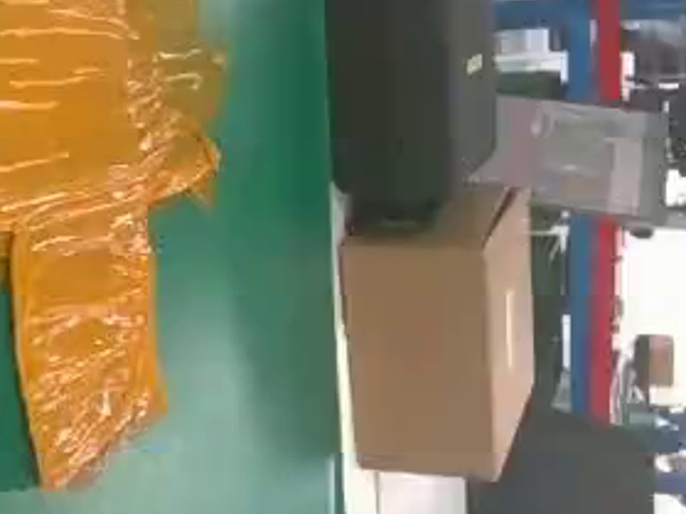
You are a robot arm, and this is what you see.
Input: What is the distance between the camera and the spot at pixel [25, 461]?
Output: 44.8 cm
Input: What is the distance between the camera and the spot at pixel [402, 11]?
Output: 84.4 cm
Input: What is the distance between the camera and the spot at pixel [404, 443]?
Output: 90.9 cm
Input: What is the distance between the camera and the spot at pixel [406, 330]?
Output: 88.4 cm
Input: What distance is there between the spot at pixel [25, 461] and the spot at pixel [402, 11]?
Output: 52.1 cm
